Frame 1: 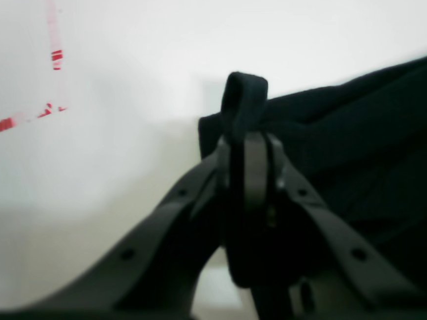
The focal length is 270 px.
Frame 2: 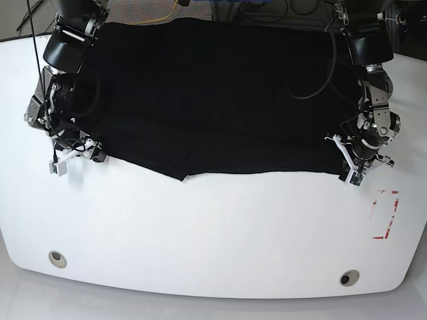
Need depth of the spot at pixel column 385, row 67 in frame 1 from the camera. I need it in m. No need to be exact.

0.12 m

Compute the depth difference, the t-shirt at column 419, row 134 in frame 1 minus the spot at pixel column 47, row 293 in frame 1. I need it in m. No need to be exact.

-0.08 m

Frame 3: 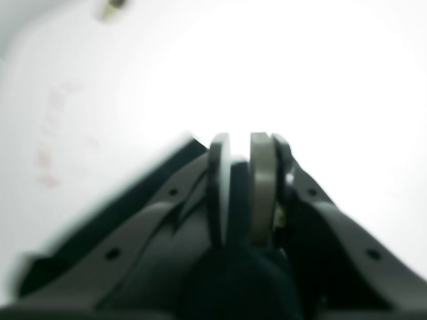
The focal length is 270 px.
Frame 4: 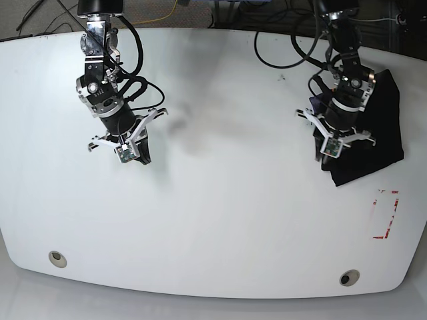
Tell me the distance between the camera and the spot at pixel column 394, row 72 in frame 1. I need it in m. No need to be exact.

0.12 m

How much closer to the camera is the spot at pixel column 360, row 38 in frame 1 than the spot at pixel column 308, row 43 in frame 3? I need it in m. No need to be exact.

0.12 m

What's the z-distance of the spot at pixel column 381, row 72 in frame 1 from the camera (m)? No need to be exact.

0.12 m

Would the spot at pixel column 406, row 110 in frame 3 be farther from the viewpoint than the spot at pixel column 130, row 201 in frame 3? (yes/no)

no

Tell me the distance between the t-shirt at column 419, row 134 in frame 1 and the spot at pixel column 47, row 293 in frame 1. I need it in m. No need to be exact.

0.23 m

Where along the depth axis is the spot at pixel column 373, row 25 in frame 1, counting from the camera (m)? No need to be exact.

0.12 m

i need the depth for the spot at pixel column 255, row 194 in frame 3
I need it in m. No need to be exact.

0.09 m

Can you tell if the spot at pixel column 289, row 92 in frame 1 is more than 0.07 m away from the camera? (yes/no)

yes

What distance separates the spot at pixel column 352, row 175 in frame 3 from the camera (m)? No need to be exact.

0.18 m

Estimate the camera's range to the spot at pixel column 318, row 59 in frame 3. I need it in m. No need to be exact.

0.23 m

